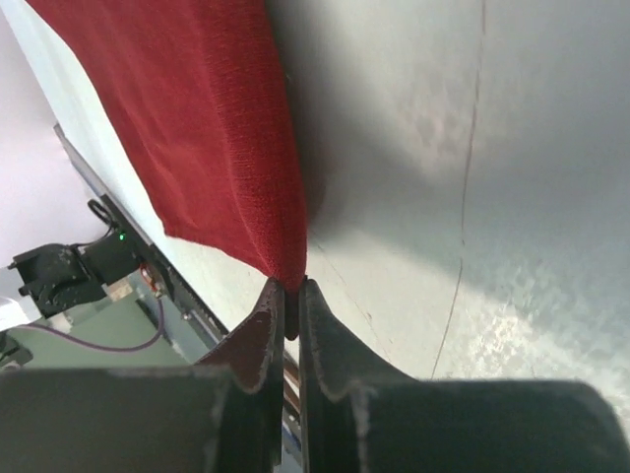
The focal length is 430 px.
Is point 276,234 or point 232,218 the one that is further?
point 232,218

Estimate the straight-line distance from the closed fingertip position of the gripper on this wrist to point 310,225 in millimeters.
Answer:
37

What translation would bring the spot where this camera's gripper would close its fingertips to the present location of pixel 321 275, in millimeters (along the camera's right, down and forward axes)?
(10, 1, 46)

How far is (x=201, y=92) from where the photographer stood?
0.578 ft

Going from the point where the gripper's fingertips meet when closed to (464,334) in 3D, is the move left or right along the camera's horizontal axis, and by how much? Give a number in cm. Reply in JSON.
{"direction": "right", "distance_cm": 5.5}

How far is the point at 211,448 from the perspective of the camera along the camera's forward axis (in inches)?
1.18

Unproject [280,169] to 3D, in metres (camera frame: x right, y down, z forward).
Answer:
(-0.011, -0.021, 0.132)

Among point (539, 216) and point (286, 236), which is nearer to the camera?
point (539, 216)

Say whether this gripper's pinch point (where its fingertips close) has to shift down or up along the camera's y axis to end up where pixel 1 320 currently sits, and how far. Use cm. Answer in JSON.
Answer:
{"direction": "down", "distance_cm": 8.2}

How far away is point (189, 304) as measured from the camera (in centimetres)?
52.7

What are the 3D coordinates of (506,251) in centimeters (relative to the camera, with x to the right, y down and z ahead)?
(4.7, 0.4, 10.7)

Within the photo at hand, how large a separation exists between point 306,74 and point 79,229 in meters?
0.898

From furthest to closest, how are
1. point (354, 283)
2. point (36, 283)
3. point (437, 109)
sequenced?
point (36, 283) > point (354, 283) > point (437, 109)

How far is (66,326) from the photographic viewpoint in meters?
0.913

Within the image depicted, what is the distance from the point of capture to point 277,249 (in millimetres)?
136

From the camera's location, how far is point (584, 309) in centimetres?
9.8

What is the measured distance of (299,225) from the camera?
0.137m

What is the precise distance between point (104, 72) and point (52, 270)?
0.346 metres

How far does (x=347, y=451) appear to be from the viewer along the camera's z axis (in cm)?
3.9

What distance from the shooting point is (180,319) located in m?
0.645

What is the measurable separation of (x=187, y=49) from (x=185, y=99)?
0.029 metres

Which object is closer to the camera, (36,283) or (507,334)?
(507,334)

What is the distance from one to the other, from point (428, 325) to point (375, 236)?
0.036m

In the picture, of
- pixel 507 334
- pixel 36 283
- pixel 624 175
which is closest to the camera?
pixel 624 175

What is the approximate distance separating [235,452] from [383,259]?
0.116m

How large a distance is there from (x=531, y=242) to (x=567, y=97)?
0.035 meters

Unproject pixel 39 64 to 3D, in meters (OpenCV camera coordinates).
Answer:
(-0.341, -0.213, 0.508)
